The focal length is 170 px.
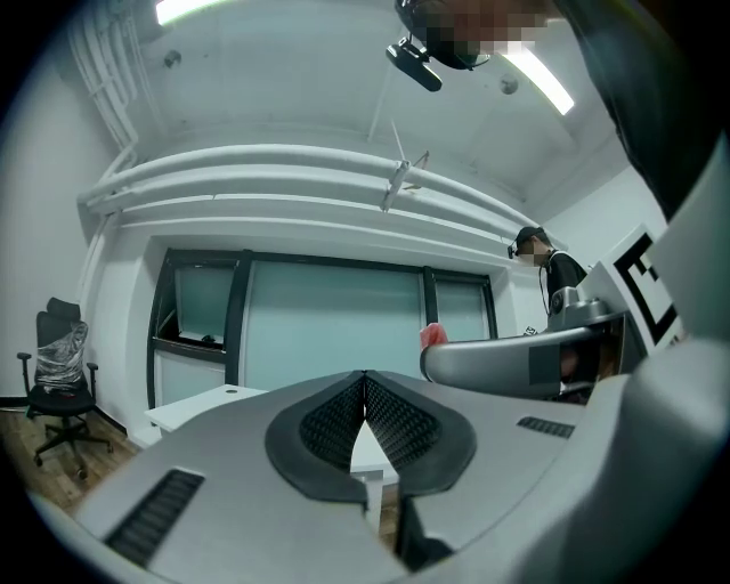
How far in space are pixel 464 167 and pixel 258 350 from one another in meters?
3.08

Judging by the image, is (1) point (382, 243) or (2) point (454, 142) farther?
(2) point (454, 142)

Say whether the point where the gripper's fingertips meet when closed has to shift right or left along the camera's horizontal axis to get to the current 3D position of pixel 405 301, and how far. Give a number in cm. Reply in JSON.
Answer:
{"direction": "right", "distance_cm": 37.1}

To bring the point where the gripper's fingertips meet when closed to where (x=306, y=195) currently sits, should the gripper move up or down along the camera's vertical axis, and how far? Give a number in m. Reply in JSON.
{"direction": "up", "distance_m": 0.686}

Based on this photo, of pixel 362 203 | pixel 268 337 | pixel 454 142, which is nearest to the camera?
pixel 362 203

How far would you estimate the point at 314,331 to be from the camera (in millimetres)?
1366

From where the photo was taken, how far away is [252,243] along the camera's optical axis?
120.4 cm

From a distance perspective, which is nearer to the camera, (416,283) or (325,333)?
(325,333)

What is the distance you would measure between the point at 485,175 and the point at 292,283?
279.7 centimetres

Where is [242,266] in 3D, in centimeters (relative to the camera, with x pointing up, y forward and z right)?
(21.5, 125.6, -103.0)

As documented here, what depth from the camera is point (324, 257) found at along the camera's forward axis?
1485 mm

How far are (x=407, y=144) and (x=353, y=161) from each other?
4.605 ft

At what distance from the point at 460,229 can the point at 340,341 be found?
4.714 feet

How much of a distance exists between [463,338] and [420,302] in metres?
0.63

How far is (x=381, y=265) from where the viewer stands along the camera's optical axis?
1.60 metres

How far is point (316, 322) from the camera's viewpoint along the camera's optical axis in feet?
4.56

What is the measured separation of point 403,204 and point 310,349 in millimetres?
1306

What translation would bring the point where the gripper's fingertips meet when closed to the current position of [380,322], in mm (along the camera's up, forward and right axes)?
(-216, 1398, 123)

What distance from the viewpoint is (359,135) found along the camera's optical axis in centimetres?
153.3

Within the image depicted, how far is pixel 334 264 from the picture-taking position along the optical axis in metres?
1.51

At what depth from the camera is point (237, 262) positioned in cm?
126.3

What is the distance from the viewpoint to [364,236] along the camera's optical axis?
129.2cm

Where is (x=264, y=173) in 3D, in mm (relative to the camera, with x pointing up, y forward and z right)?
(724, 844, -621)

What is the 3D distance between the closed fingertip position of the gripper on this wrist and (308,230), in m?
1.28

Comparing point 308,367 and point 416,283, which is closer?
point 308,367

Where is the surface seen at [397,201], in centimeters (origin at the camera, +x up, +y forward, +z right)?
(61.7, 108.2, 21.6)

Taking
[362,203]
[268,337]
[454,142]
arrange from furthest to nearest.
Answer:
1. [454,142]
2. [268,337]
3. [362,203]
